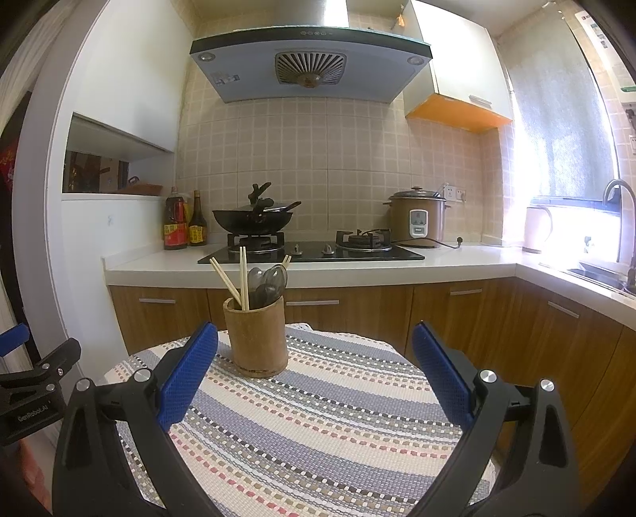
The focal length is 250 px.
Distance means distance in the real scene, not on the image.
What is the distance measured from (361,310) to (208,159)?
1.048 m

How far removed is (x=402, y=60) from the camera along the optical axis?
68.0 cm

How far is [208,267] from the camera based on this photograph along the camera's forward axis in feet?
2.137

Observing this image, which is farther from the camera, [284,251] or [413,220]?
[413,220]

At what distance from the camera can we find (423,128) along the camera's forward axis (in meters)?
1.151

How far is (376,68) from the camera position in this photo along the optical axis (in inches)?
31.25

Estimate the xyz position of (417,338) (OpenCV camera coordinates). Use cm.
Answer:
(4.8, 3.8, 10.6)

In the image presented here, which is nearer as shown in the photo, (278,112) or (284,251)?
(284,251)

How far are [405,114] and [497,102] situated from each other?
0.541 metres

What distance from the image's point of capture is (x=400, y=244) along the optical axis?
104.7 cm

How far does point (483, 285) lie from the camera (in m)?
0.705

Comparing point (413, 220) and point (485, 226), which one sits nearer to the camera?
point (413, 220)

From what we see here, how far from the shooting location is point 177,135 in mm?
1055

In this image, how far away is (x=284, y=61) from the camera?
30.22 inches

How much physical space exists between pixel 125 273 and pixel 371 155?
1202 mm

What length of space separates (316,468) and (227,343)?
0.323 metres

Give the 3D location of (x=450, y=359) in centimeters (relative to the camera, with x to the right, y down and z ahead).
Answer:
(5.1, 3.9, 7.8)

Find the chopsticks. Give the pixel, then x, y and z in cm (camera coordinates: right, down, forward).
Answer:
[244, 282], at (-12.0, 3.9, 39.7)

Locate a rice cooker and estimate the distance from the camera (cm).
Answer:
(417, 223), 97.3 cm
